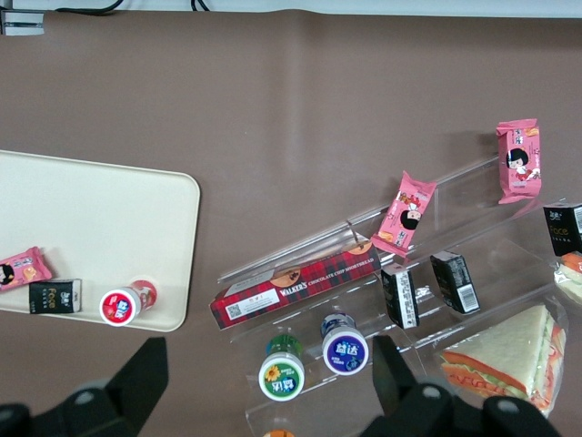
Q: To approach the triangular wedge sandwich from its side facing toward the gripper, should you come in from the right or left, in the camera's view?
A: Left
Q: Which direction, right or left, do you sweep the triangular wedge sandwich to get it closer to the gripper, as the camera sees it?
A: Left
